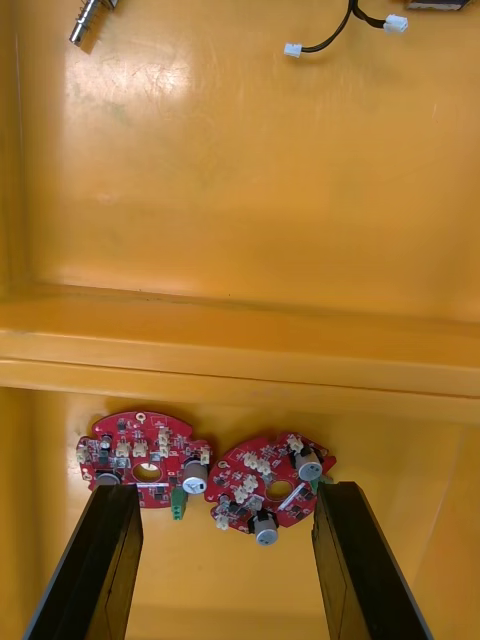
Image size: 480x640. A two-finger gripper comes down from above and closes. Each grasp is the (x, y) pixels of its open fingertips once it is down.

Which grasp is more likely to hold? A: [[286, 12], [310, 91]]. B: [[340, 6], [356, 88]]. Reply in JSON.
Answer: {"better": "A", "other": "misses"}

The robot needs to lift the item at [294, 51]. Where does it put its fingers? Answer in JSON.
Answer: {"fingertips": [[287, 25], [313, 78]]}

